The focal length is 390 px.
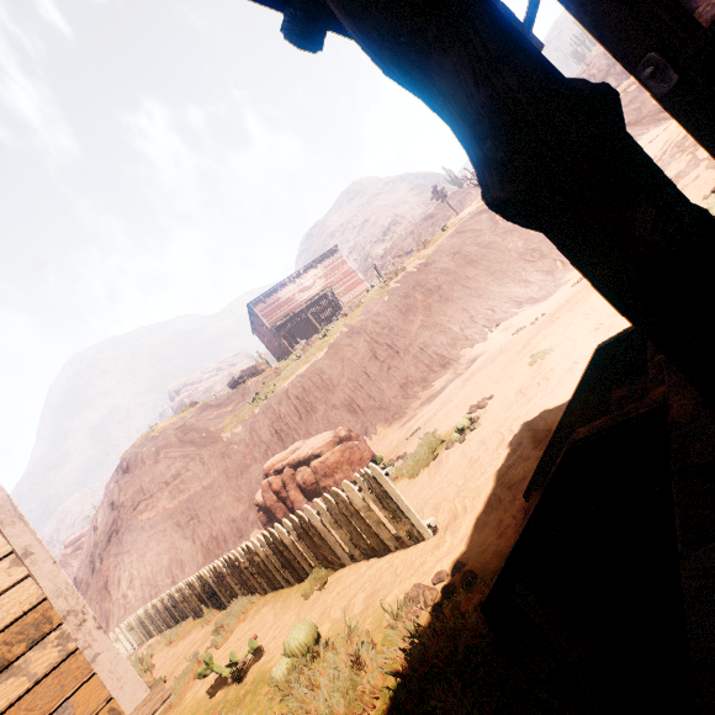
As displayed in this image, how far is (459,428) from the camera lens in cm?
673

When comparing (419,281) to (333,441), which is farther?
(419,281)

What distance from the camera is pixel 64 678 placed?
2763 mm

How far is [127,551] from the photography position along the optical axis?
17.9 metres

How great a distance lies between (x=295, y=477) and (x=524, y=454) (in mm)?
8061

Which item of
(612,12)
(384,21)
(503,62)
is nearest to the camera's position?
(503,62)

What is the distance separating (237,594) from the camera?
8.16 meters

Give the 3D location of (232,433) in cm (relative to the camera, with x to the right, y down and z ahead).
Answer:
(-628, 383, 1990)

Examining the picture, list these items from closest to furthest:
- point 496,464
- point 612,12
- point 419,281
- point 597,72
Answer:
point 612,12
point 496,464
point 419,281
point 597,72

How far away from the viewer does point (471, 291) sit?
18.0 m

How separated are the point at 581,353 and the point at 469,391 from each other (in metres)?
4.47

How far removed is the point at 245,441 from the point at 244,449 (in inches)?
14.2

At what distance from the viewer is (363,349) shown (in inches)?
703

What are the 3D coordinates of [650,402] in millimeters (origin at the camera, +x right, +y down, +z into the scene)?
(1184, 183, 1585)

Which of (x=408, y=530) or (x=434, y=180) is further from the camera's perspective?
(x=434, y=180)

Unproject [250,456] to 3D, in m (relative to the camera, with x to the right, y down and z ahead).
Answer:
(-4.76, 4.46, 17.70)

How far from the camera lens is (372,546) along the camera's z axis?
5040 millimetres

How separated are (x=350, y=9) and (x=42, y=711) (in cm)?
421

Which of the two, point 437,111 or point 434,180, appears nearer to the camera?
point 437,111

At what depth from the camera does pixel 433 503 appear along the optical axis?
5.25 meters

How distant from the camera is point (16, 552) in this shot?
9.69ft

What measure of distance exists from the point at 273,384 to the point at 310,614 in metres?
16.9

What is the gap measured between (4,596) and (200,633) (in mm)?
7383
